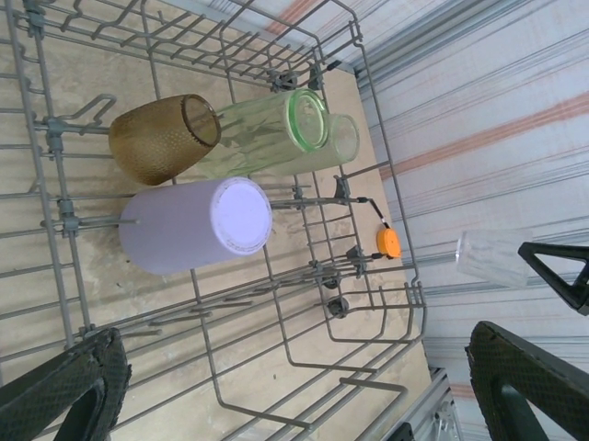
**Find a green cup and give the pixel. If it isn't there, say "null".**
(267, 136)

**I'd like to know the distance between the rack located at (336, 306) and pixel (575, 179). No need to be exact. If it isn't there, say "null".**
about 0.49 metres

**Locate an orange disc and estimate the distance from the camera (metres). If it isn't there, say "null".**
(387, 243), 0.72 metres

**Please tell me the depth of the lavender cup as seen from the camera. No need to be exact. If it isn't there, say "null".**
about 0.26 metres

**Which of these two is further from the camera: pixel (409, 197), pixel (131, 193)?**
pixel (409, 197)

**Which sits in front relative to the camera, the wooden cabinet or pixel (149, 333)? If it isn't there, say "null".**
null

